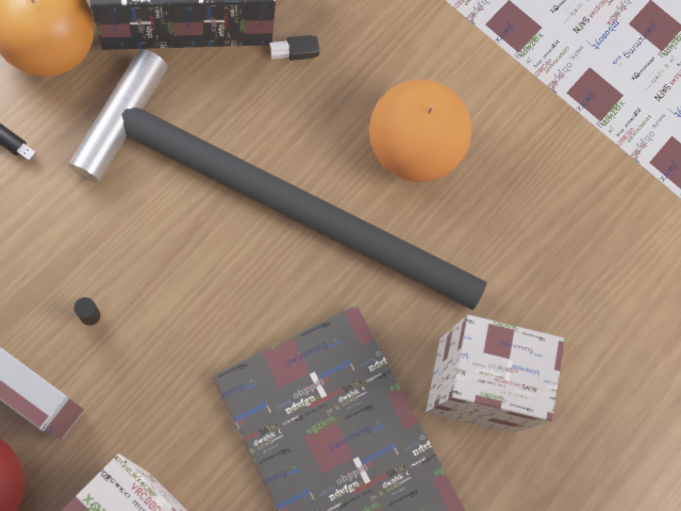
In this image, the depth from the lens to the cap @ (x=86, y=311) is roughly 28 inches.
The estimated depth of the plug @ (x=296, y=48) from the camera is 32 inches.
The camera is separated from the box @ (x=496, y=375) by 27 inches.
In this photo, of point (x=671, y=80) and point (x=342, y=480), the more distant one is point (x=671, y=80).
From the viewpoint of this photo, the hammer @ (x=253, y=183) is 30 inches away.
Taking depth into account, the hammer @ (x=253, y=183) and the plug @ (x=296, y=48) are 5 inches apart.
